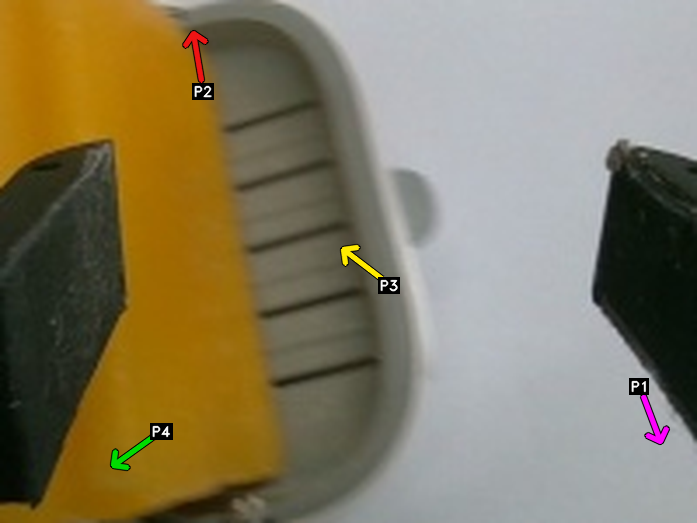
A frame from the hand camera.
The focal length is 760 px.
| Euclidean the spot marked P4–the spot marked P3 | 7.9 cm |
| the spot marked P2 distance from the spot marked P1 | 18.5 cm |
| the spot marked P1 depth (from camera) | 24.1 cm |
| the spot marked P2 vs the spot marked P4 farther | the spot marked P2 |
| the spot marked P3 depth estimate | 18.8 cm |
